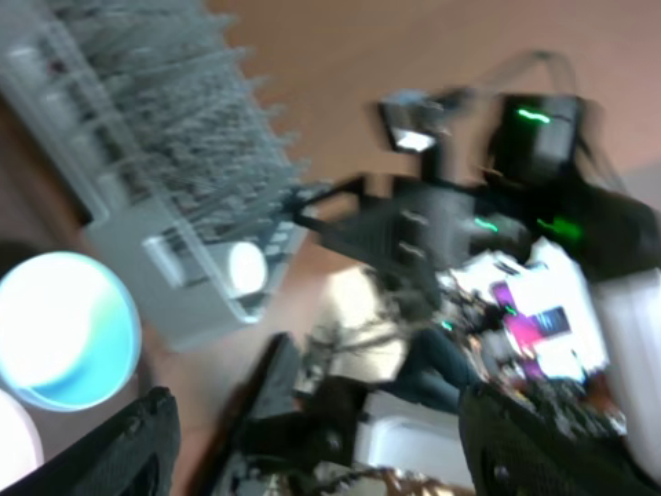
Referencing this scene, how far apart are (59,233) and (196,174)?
0.231 metres

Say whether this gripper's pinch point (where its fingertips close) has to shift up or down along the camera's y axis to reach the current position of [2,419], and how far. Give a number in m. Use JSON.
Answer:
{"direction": "down", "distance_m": 0.074}

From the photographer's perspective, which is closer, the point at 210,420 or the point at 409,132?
the point at 409,132

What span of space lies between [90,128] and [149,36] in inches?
11.69

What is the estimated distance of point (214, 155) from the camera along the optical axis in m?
0.654

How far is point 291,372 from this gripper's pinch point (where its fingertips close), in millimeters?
593

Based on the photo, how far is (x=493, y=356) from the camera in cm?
244.1

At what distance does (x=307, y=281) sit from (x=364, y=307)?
209.9 cm

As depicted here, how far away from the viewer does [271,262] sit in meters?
0.577

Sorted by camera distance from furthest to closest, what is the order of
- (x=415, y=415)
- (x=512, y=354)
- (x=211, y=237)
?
(x=512, y=354)
(x=211, y=237)
(x=415, y=415)

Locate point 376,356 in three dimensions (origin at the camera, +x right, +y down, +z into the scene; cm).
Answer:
(28.7, 68.1, 283.3)

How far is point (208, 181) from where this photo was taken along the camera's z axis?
622 mm

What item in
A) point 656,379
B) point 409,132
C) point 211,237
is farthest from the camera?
point 211,237

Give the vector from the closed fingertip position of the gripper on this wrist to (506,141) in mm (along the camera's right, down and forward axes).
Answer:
(136, -114, 246)

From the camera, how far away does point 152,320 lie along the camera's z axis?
464mm

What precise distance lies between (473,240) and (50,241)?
0.361 metres

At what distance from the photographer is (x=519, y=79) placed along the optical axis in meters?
0.797

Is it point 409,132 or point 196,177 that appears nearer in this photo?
point 409,132

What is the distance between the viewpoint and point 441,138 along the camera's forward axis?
323 millimetres

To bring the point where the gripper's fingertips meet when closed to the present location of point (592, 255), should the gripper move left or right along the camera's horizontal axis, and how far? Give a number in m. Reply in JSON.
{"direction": "right", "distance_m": 0.196}

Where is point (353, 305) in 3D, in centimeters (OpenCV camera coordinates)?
(14.4, 37.2, 292.6)

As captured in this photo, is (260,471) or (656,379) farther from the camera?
(656,379)

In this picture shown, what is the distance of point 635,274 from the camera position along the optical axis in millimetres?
328

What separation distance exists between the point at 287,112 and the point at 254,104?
0.089m

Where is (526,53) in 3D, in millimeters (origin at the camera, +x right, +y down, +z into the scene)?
(337, -336, 778)

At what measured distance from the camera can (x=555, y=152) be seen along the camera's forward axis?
33.2 centimetres

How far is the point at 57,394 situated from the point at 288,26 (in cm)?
73.4
